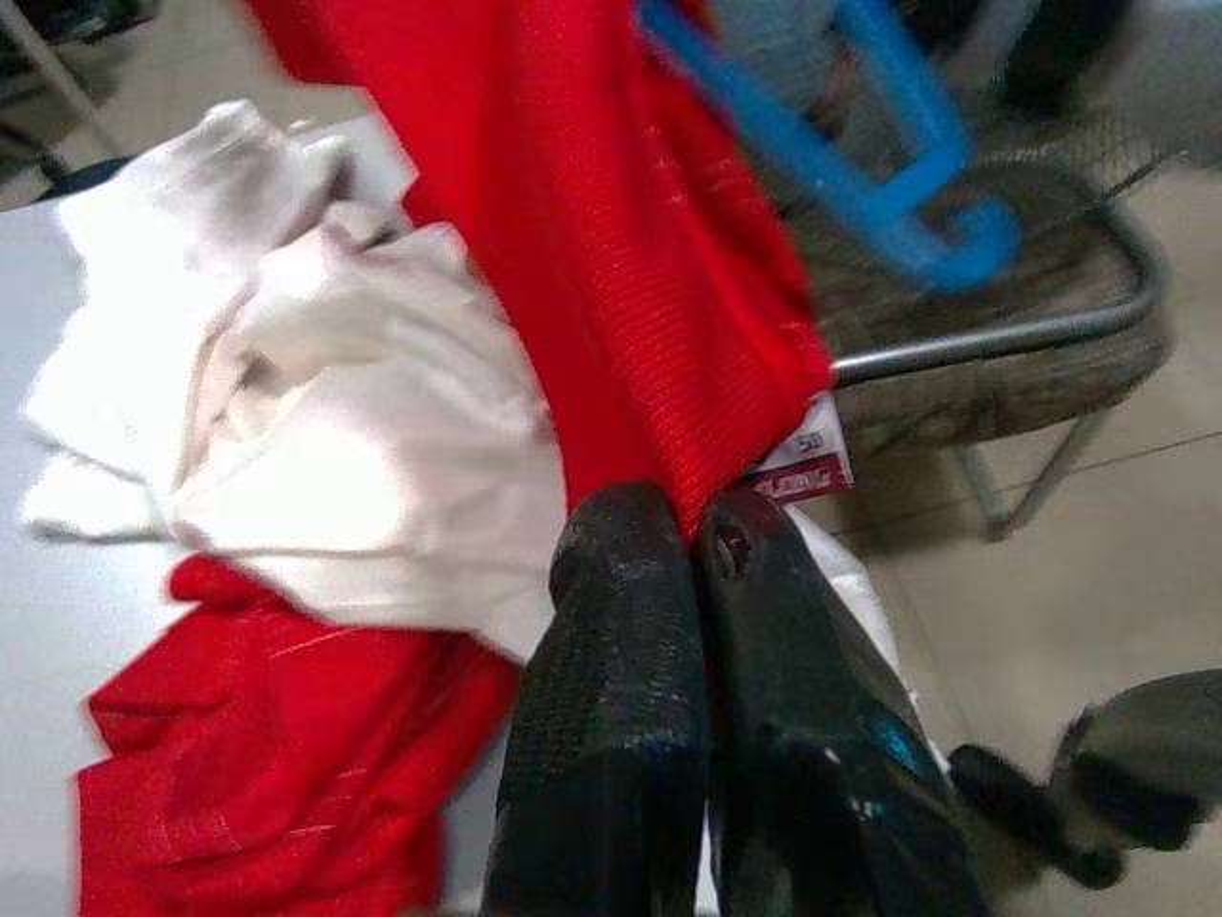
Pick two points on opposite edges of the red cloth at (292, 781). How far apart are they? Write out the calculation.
Actual size ≈ 12.3 cm
Endpoints: (96, 721), (441, 827)
Size in pixels = √((441 − 96)² + (827 − 721)²) = 361 px
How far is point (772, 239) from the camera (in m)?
0.126
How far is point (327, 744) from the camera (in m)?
0.242
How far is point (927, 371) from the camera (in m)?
0.670
